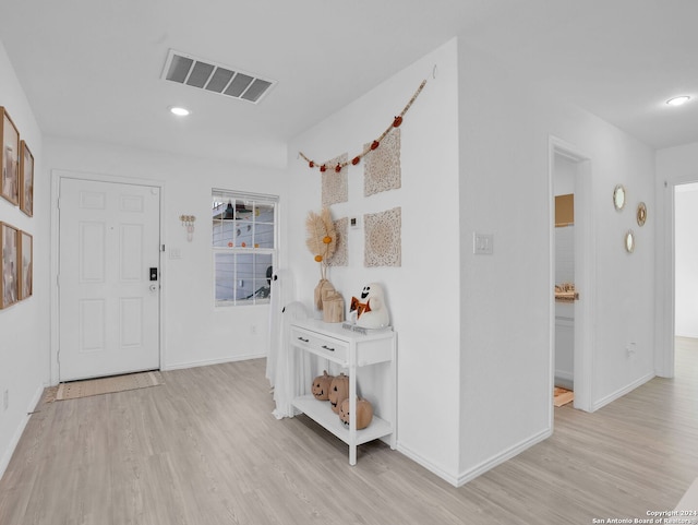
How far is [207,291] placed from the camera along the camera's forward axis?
4.53 m

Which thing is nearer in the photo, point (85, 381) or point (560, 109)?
point (560, 109)

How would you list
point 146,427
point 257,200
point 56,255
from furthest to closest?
point 257,200 → point 56,255 → point 146,427

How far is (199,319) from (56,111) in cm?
233

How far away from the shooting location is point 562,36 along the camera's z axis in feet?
6.81

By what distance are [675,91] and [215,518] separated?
3.78 metres

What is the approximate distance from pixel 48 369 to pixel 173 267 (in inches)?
56.5

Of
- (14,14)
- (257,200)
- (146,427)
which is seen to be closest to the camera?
(14,14)

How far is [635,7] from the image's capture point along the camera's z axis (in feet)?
6.07

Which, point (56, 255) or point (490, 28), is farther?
point (56, 255)

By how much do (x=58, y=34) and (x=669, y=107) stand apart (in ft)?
13.2

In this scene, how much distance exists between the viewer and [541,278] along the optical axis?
2.59 m

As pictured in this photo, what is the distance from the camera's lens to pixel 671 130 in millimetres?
3484

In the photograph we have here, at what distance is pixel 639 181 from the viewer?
3.78 metres

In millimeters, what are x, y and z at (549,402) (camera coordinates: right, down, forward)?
(1331, 928, 2664)

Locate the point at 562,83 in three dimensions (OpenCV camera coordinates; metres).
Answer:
(1.38, -1.16, 2.60)

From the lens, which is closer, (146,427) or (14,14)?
(14,14)

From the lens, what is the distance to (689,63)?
2.37m

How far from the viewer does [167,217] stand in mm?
4301

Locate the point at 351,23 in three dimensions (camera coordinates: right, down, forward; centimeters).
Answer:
(1, -119, 200)

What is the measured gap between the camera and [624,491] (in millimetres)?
2010

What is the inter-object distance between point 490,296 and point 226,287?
11.0ft

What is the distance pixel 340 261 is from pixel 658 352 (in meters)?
3.44
